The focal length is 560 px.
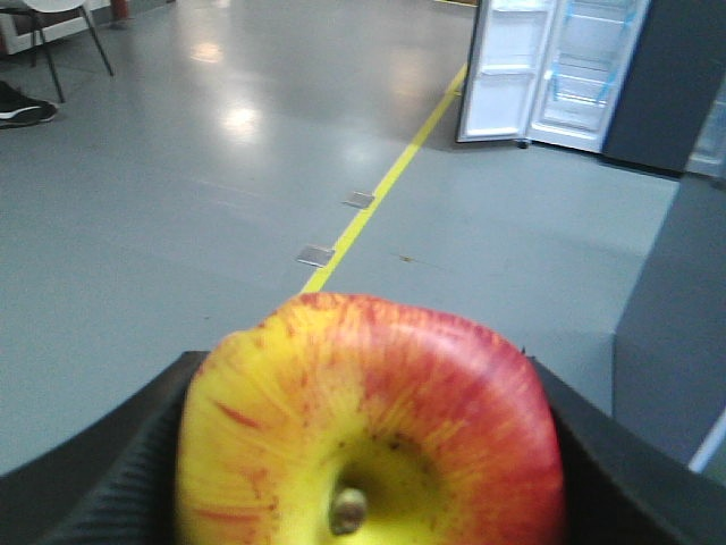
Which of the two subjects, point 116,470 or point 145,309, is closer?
point 116,470

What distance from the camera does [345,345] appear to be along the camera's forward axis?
90mm

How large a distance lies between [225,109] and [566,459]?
315.9 centimetres

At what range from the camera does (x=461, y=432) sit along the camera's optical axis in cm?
8.9

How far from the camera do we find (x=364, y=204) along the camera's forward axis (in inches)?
91.60

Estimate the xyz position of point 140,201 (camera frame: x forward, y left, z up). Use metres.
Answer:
(2.259, 0.884, 0.214)

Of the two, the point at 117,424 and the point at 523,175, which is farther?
the point at 523,175

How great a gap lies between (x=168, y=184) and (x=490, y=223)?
1353mm

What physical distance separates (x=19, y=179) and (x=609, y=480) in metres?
2.696

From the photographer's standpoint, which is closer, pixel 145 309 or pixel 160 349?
pixel 160 349

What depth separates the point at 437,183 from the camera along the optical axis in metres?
2.513

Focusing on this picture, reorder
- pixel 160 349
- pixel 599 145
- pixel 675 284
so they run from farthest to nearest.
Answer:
pixel 599 145, pixel 160 349, pixel 675 284

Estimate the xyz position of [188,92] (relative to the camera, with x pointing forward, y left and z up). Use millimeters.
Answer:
(3202, 975, 924)

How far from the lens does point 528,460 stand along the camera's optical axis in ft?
0.287

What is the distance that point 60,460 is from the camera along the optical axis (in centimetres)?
8.0

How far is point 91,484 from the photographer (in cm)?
7.3

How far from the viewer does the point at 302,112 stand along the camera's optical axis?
3075 mm

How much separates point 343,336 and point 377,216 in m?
2.185

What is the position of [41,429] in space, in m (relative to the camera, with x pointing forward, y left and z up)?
(1.393, 0.785, -0.431)

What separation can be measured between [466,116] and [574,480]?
107.34 inches

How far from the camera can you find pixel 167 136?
2.739 metres

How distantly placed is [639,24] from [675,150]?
1.967ft

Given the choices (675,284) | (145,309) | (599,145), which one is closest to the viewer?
(675,284)
